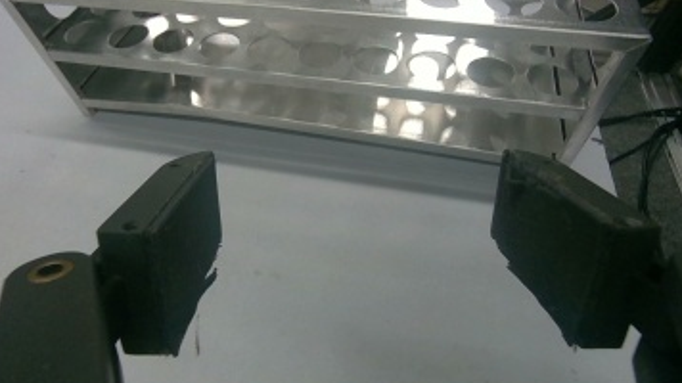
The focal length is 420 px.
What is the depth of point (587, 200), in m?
0.076
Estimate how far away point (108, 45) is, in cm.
19.1
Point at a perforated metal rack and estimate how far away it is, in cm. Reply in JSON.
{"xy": [290, 16], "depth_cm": 14.9}
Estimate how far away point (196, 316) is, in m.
0.156
